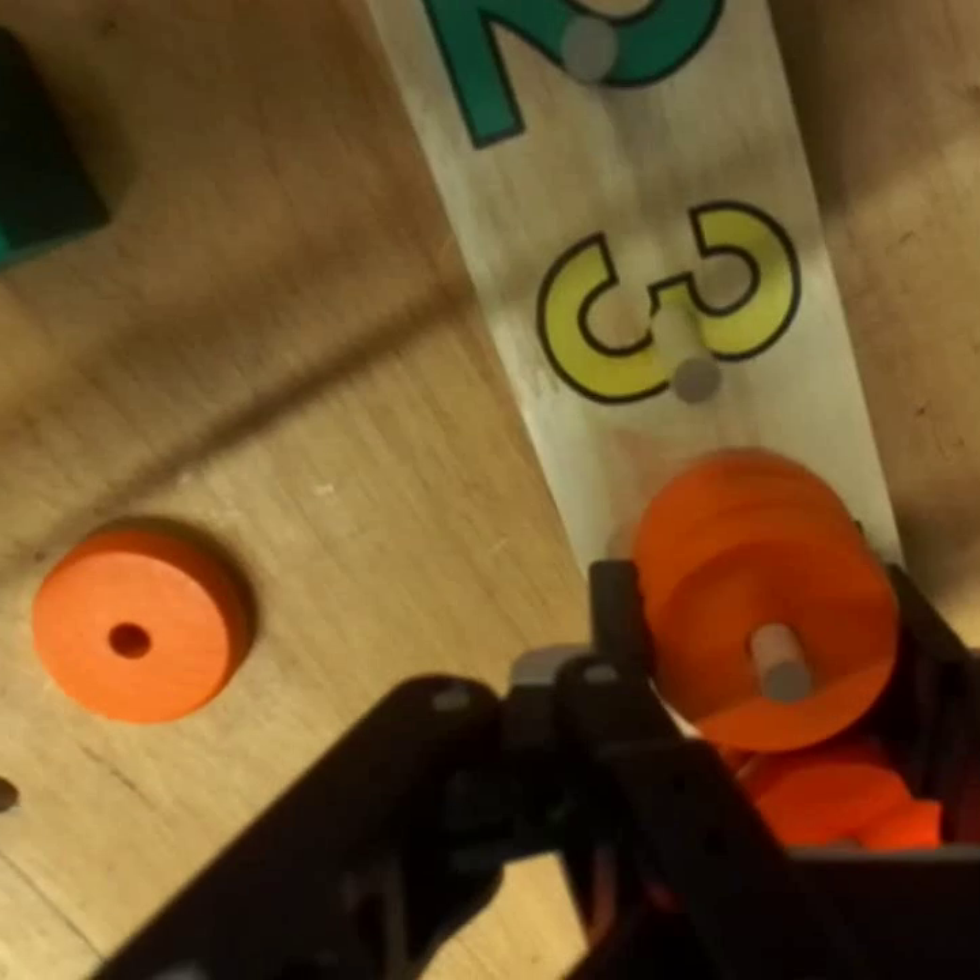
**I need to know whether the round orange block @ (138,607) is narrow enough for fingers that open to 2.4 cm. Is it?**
Nope.

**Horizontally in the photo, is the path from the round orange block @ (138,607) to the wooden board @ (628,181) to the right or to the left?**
right

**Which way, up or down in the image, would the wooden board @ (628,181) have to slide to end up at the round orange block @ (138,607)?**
down

